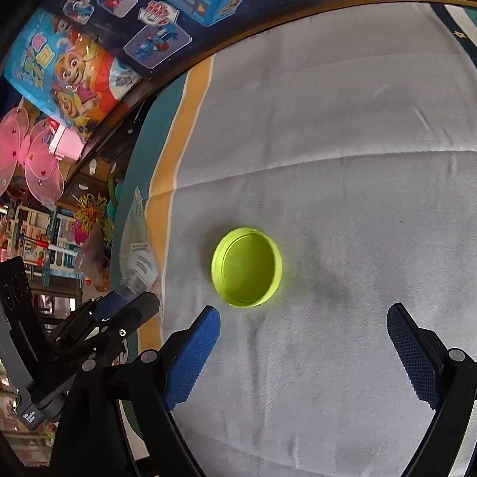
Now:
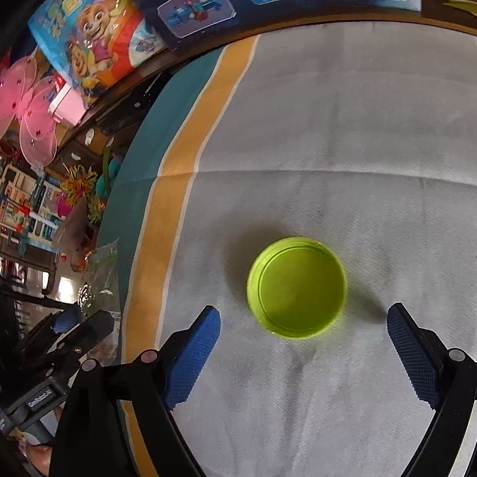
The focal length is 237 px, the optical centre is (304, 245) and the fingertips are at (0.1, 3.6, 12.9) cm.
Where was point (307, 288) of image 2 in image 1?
[253, 267]
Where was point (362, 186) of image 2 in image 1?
[290, 177]
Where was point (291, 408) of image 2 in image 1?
[255, 368]
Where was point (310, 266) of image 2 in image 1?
[254, 249]
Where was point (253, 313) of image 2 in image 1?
[216, 291]
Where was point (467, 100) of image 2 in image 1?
[396, 71]
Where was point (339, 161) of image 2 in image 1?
[273, 159]
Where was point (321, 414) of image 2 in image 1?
[277, 373]
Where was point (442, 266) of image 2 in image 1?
[364, 235]
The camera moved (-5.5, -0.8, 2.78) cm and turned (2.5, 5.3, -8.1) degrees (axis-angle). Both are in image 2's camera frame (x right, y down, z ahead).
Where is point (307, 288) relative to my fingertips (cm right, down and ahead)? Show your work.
Match in image 1: (253, 267)
Lens distortion: small
With the camera's turn undone = (253, 267) rotated by (-2.5, -5.3, 8.1) degrees = (226, 269)
Disparity in x = 226 - 307 = -81 px
Pixels from centre = 226 - 304 = -78 px
Depth = (focal length * move right - pixels from centre * move ahead) / disparity = (237 * (-5.5) - (-78) * 2.78) / (-81) = (-1303.5 - (-216.84)) / (-81) = -1086.66 / (-81) = 13.4 cm
Right of the camera = (x - centre x) * depth / focal length = (307 - 304) * 13.4 / 237 = 0.2 cm
Down from the camera = (y - centre y) * depth / focal length = (288 - 245) * 13.4 / 237 = 2.4 cm
From the fingertips = (right, down, depth) - fingertips = (0.2, 2.4, 13.4) - (0.1, 3.6, 12.9) = (0.1, -1.2, 0.5) cm
Would the fingertips close on that exact spot? maybe
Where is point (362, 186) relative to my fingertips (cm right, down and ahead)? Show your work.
Match in image 1: (290, 177)
Lens distortion: small
With the camera's turn undone = (290, 177) rotated by (-2.5, -5.3, 8.1) degrees = (277, 185)
Disparity in x = 277 - 362 = -85 px
Pixels from centre = 277 - 304 = -27 px
Depth = (focal length * move right - pixels from centre * move ahead) / disparity = (237 * (-5.5) - (-27) * 2.78) / (-85) = (-1303.5 - (-75.06)) / (-85) = -1228.44 / (-85) = 14.5 cm
Right of the camera ≈ 3.7 cm
Down from the camera ≈ -3.7 cm
From the fingertips = (right, down, depth) - fingertips = (3.7, -3.7, 14.5) - (0.1, 3.6, 12.9) = (3.6, -7.3, 1.6) cm
Would the fingertips close on that exact spot? no
